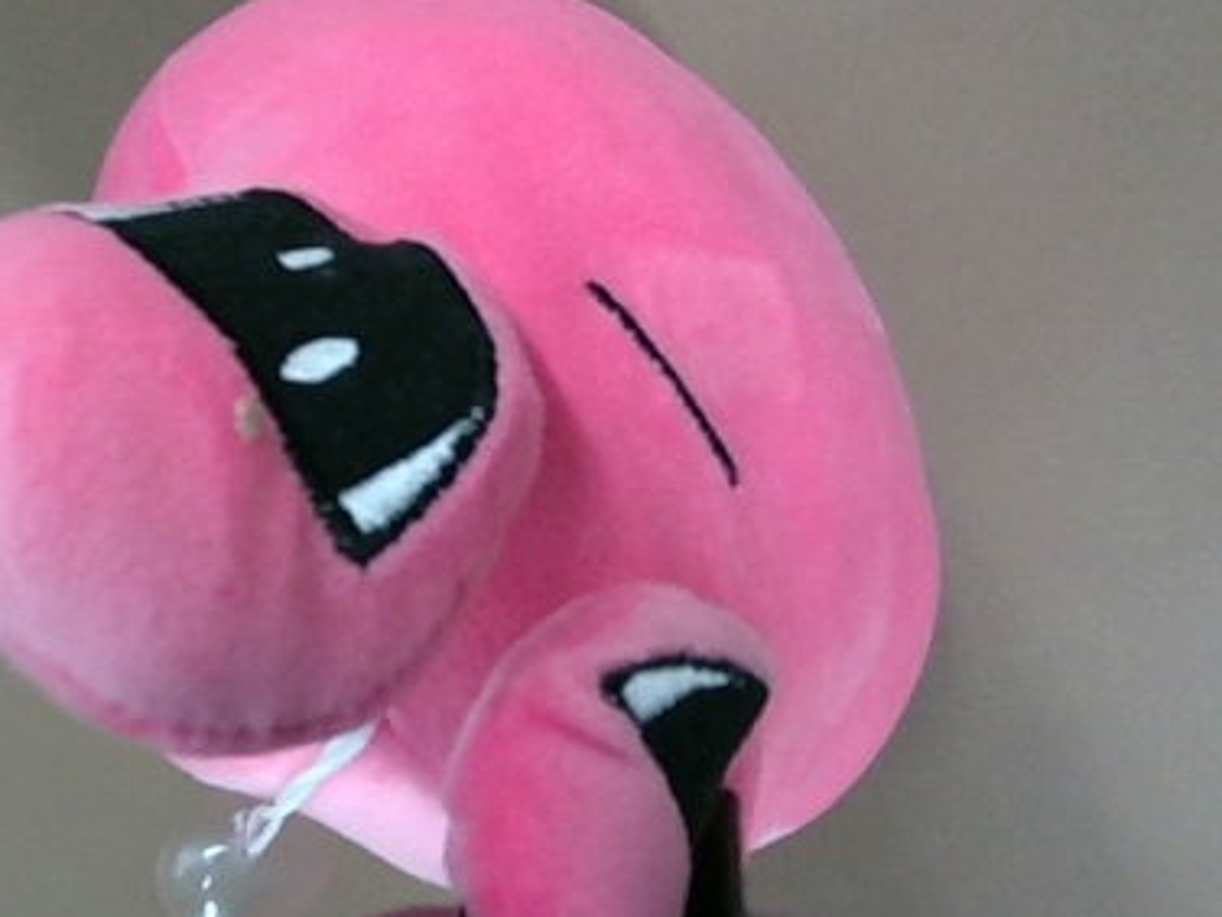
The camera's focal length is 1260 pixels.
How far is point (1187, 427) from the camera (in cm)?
30.2
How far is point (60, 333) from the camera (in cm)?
11.4
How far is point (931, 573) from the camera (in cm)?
25.2
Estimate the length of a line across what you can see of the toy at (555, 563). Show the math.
True span ~ 16.9 cm
Opposite edges: (114, 140), (815, 813)
Span in the image = sqrt((815 - 114)**2 + (813 - 140)**2) = 972 px
